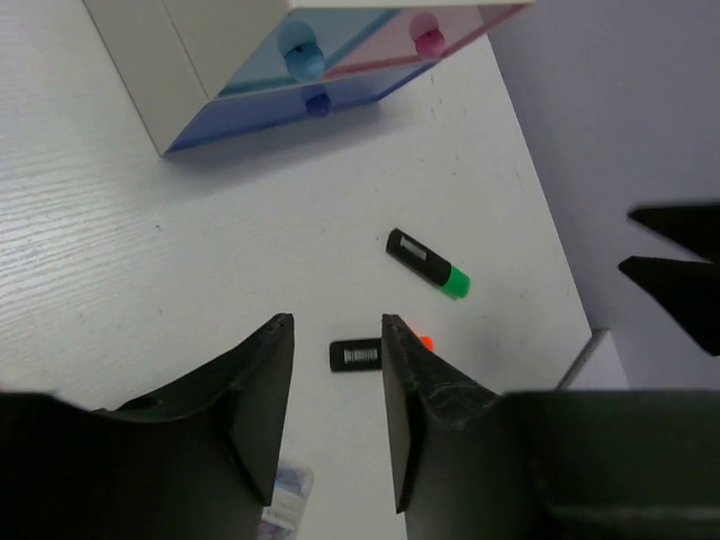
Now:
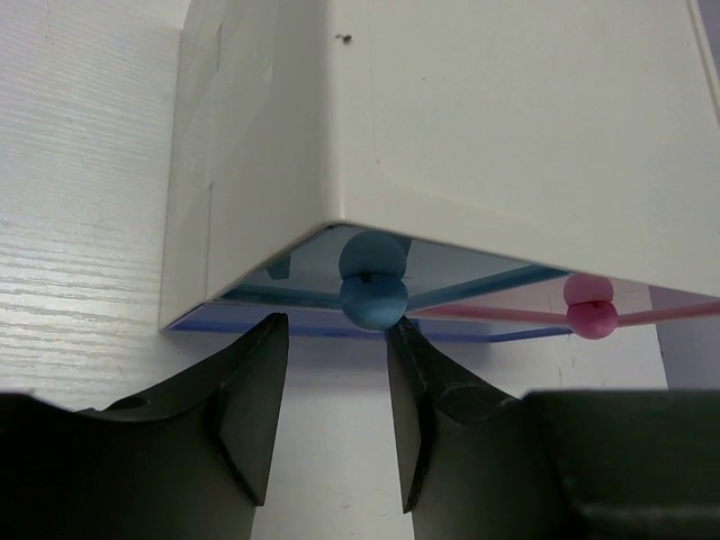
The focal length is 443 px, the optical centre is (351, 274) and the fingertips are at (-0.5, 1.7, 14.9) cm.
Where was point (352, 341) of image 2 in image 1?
[280, 128]
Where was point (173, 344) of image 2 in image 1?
[173, 168]
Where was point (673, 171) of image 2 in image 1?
out of view
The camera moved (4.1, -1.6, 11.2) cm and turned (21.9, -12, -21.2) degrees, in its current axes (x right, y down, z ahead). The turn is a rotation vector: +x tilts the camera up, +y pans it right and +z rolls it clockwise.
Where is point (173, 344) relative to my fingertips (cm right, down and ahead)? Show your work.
Match in image 1: (173, 168)
Lens distortion: small
With the camera's turn undone = (173, 168) rotated by (-21.9, 12, 21.2) degrees = (293, 302)
Parallax in x = 293 − 173 = 120 px
Pixels from centre = 293 − 351 = -58 px
Depth = (focal length × move right − pixels from centre × move ahead) ÷ parallax = (443 × 4.1 − (-58) × 11.2) ÷ 120 = (1816.3 − (-649.6)) ÷ 120 = 2465.9 ÷ 120 = 20.5 cm
Right of the camera = (x − centre x) × depth ÷ focal length = (173 − 351) × 20.5 ÷ 443 = -8.2 cm
Down from the camera = (y − centre y) × depth ÷ focal length = (344 − 274) × 20.5 ÷ 443 = 3.2 cm
Offset = (right, down, depth) − fingertips = (-8.2, 3.2, 20.5) − (-0.5, 1.7, 14.9) = (-7.7, 1.5, 5.6) cm
Between the fingers? no
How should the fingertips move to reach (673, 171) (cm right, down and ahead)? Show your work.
Match in image 1: out of view, so can't triangulate
Estimated depth ≈ 16.5 cm
Right of the camera ≈ 12.2 cm
Down from the camera ≈ -3.9 cm
Offset = (right, down, depth) − fingertips = (12.2, -3.9, 16.5) − (-0.5, 1.7, 14.9) = (12.7, -5.6, 1.6) cm
Between the fingers? no
